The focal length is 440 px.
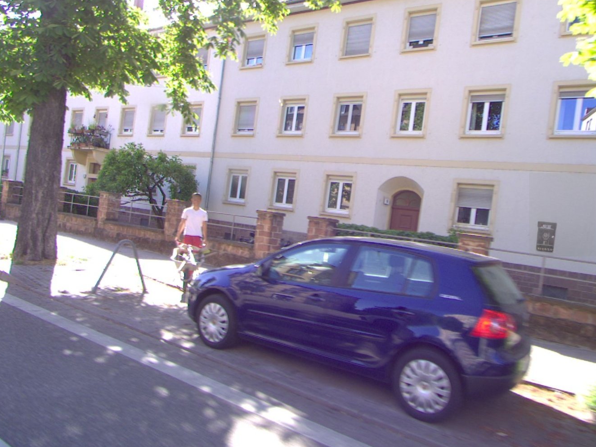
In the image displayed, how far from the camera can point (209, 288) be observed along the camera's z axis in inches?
214

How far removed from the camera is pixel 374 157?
16396 mm

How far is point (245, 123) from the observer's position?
821 inches

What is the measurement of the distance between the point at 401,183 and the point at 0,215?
16841 millimetres

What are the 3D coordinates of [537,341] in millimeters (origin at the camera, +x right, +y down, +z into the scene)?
(4017, 1909, 7024)

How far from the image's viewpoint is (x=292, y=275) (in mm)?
4859

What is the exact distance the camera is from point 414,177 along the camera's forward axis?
15381 millimetres

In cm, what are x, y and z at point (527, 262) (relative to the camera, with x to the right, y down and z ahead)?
(702, 114, 1290)

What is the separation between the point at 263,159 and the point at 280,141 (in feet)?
3.58

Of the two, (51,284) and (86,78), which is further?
(86,78)

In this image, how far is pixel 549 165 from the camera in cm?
1273

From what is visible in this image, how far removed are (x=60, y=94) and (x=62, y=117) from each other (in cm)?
42

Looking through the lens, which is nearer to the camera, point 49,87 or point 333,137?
point 49,87

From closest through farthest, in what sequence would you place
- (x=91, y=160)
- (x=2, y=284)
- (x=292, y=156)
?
(x=2, y=284) < (x=292, y=156) < (x=91, y=160)

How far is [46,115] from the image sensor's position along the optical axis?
29.6 feet

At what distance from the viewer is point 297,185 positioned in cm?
1846

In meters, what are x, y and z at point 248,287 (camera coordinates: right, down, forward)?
(-0.53, 0.68, 4.98)

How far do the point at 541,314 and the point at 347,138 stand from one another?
440 inches

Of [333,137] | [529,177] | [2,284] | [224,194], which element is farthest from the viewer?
[224,194]

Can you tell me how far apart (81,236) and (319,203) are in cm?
854

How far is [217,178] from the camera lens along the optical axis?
21399mm

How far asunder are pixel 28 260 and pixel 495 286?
8.52 metres

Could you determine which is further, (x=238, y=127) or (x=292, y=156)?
(x=238, y=127)
